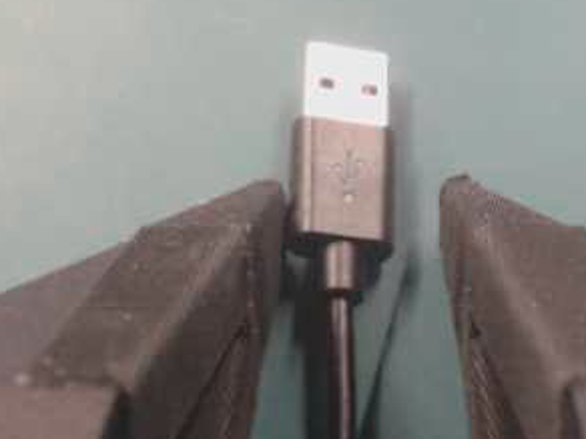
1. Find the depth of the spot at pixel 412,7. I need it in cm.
roughly 17 cm
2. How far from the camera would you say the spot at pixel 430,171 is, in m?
roughly 0.16 m
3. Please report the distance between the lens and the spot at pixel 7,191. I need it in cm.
roughly 16 cm
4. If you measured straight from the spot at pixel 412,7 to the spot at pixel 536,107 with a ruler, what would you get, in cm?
roughly 2 cm
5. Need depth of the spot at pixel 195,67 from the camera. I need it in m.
roughly 0.17 m
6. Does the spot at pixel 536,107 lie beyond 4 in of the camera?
yes
